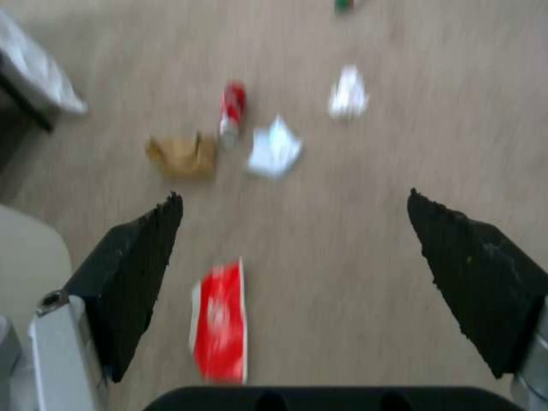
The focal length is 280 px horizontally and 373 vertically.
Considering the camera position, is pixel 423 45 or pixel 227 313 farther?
pixel 423 45

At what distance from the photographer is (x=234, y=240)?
591 millimetres

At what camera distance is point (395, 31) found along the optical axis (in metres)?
0.724

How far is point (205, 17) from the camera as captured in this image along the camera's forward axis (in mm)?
979

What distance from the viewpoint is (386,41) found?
0.719 metres

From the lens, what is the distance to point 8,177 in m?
0.886

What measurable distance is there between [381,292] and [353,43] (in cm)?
51.3

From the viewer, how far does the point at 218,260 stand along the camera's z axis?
58.2 centimetres

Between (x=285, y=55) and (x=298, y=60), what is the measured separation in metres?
0.048

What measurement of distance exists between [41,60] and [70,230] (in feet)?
1.396

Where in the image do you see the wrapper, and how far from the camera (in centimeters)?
[220, 322], 49.1 centimeters

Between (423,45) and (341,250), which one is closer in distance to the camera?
(341,250)

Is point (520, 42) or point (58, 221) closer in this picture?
point (520, 42)

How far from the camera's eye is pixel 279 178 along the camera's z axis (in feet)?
2.056

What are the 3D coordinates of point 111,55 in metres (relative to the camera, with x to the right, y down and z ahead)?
(-0.617, -0.419, 1.035)

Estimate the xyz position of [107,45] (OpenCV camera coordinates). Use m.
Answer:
(-0.659, -0.464, 1.077)

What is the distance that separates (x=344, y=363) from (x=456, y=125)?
429mm

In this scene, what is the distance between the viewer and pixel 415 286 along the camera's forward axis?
0.470 m
